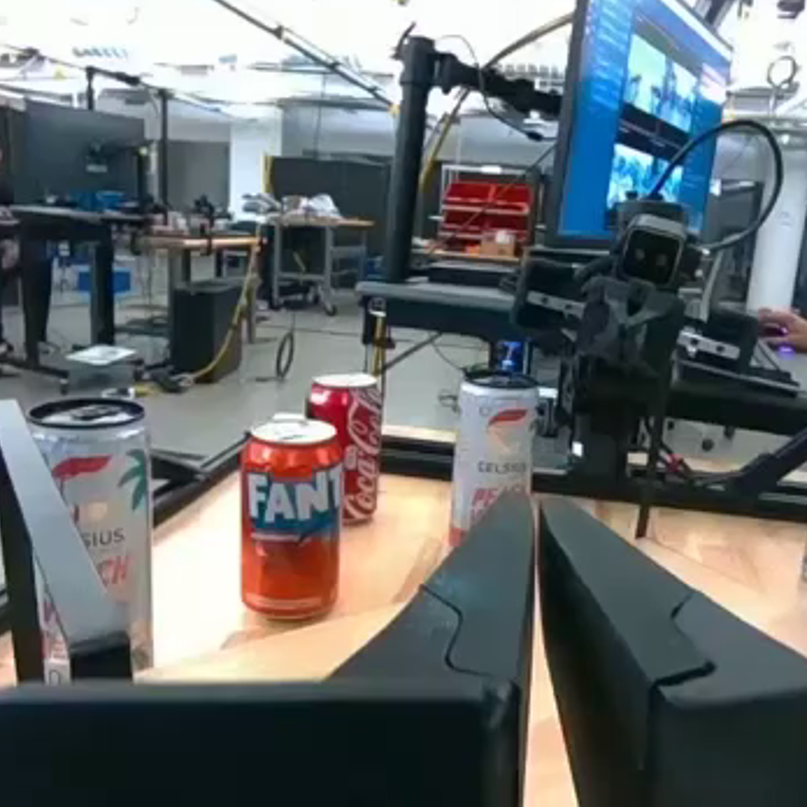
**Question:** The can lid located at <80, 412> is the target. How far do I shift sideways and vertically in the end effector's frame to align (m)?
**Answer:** 0.204 to the left; 0.081 down

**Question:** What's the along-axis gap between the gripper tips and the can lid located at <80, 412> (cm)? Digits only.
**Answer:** 25.2

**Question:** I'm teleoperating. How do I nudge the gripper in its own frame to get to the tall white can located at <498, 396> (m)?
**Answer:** 0.010 to the right; 0.121 down; 0.387 forward

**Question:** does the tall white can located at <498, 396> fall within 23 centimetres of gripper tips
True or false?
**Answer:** false

